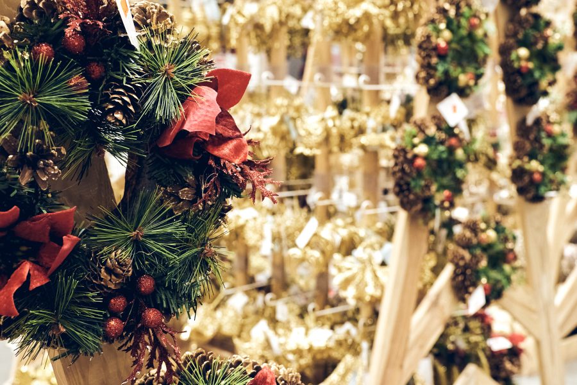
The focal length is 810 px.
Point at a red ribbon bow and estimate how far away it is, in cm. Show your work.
Position in the image: (210, 119)
Endpoints: (186, 158), (240, 70)
Span in pixels = sqrt((240 - 186)^2 + (158 - 70)^2) = 103 px
True span: about 8.7 cm
Distance from the camera = focal length * true span / span in pixels = 810 * 8.7 / 103 = 68.4 cm
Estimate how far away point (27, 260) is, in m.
0.645
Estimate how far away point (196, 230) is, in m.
0.690
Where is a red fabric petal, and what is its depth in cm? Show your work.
Position in the image: (195, 115)
Endpoints: (158, 146), (216, 95)
Span in pixels = sqrt((216 - 158)^2 + (146 - 95)^2) = 77 px
True span: about 6.4 cm
Distance from the camera = focal length * true span / span in pixels = 810 * 6.4 / 77 = 67.3 cm
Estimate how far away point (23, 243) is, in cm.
64.6
